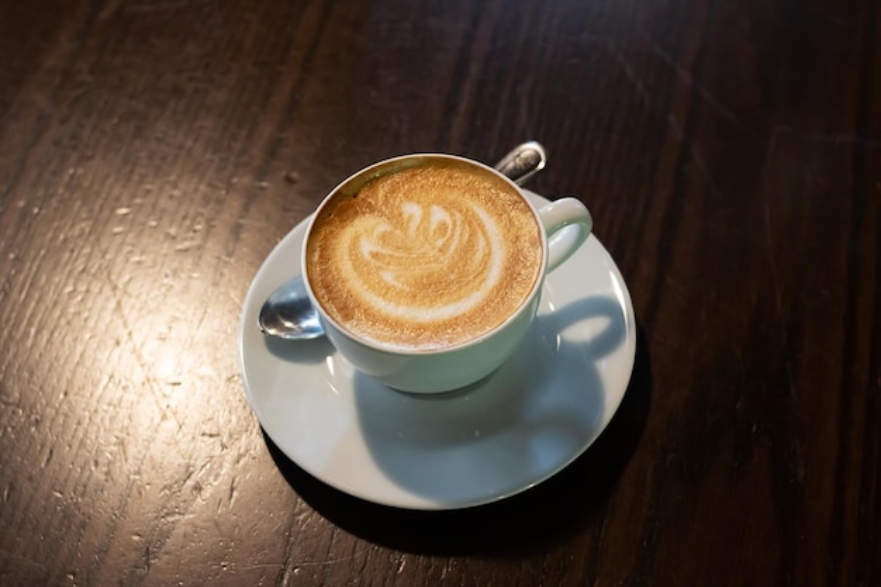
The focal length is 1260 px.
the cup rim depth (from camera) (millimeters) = 472
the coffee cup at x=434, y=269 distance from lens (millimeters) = 453
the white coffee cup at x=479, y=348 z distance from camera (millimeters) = 425
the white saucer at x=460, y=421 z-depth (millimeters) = 459
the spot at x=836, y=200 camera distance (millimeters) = 529
